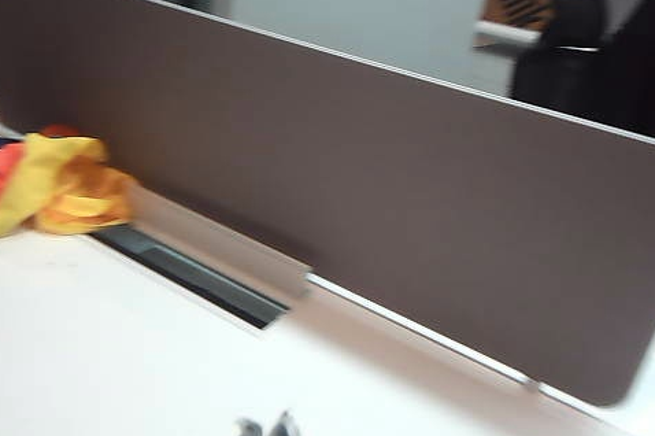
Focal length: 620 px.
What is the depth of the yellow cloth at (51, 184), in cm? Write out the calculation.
True span ≈ 14.1 cm
Endpoints: (49, 139), (54, 232)
Apparent span = sqrt((54 - 49)^2 + (232 - 139)^2) = 93 px
Depth = focal length * true span / apparent span = 620 * 14.1 / 93 = 94.0 cm
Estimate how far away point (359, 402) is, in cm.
71.7
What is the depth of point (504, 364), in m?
0.782
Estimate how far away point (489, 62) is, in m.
2.865
